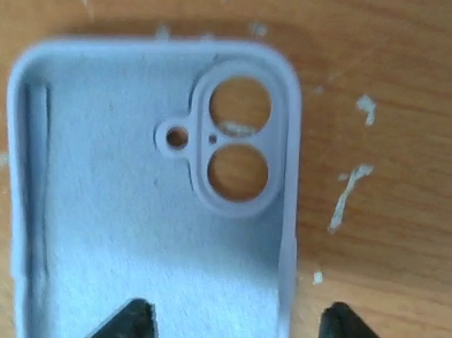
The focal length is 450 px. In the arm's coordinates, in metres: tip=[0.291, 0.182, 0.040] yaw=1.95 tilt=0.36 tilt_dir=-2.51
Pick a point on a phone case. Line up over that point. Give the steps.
Phone case: pixel (121, 219)
Where the gripper would land: (251, 266)
Gap right in the picture ≈ -0.037 m
Gap up in the picture ≈ 0.013 m
Picture right, in the arm's axes = (cos(yaw), sin(yaw)) = (cos(1.95), sin(1.95)) = (-0.370, 0.929)
Picture up, in the arm's axes = (-sin(yaw), cos(yaw)) = (-0.929, -0.370)
Move = gap right × picture right + gap up × picture up = -0.037 × (-0.370, 0.929) + 0.013 × (-0.929, -0.370) = (0.002, -0.039) m
Target = tip + move = (0.291, 0.182) + (0.002, -0.039) = (0.293, 0.143) m
Length of the move = √(0.002² + (-0.039)²) = 0.039 m
Lined up before the move (within 0.02 m)? 0.039 ≥ 0.02, so no
